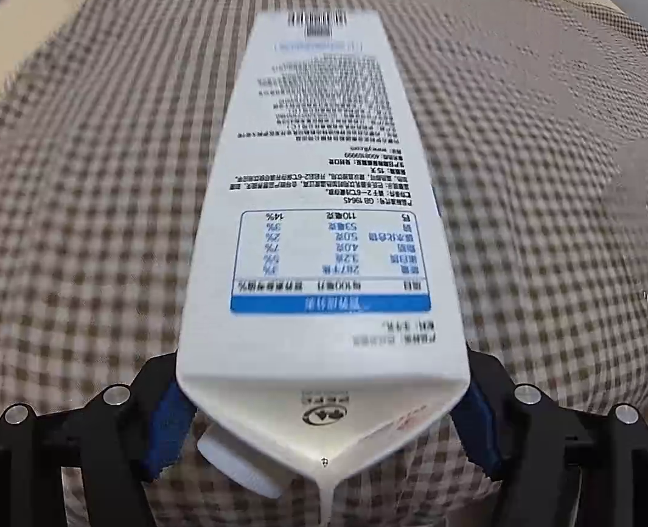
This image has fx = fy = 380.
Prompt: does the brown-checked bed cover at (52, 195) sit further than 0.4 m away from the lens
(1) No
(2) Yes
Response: (1)

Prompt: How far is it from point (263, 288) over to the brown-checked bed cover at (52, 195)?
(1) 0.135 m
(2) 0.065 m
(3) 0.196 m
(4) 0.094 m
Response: (3)

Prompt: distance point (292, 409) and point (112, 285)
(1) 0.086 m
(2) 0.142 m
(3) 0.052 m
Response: (2)

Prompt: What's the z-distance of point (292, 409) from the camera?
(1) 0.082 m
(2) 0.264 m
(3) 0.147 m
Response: (1)

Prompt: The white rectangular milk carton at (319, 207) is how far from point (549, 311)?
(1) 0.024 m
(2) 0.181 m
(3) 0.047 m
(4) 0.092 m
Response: (2)

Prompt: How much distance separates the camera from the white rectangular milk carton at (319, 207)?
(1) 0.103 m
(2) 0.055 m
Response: (1)

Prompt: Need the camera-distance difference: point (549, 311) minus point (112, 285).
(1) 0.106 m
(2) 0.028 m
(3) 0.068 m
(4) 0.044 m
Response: (2)

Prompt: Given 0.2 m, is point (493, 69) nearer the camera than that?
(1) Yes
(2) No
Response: (2)

